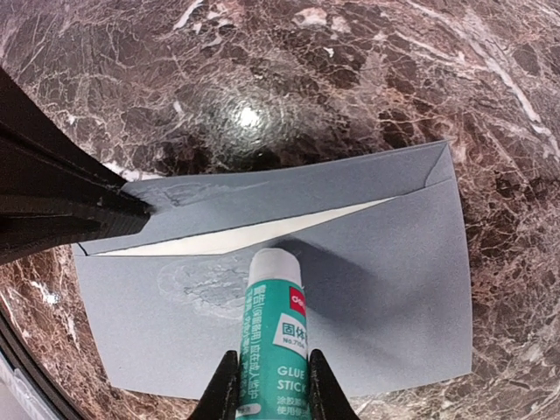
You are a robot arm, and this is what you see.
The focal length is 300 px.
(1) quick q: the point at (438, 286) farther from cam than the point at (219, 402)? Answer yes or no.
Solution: yes
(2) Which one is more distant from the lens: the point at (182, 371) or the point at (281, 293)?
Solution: Of the point at (182, 371) and the point at (281, 293), the more remote from the camera is the point at (182, 371).
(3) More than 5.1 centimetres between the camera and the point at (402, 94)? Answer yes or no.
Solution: yes
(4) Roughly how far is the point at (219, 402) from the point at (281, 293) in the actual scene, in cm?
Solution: Between the point at (219, 402) and the point at (281, 293), the distance is 4.5 centimetres.
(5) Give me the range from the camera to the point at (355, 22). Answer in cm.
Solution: As far as I can tell, the point at (355, 22) is 12.0 centimetres from the camera.
